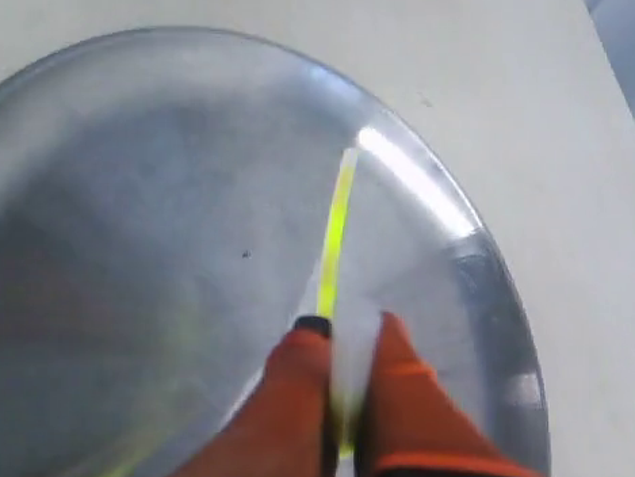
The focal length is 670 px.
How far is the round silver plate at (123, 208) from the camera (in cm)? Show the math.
Physical size ≈ 14.8 cm
Edge pixels: (184, 28), (225, 416)
Apparent size = √((225 - 184)² + (416 - 28)²) = 390 px
Depth = focal length × physical size / apparent size = 670 × 14.8 / 390 = 25.4 cm
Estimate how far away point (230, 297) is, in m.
0.245
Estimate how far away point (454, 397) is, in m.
0.280
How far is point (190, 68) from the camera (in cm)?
26.6
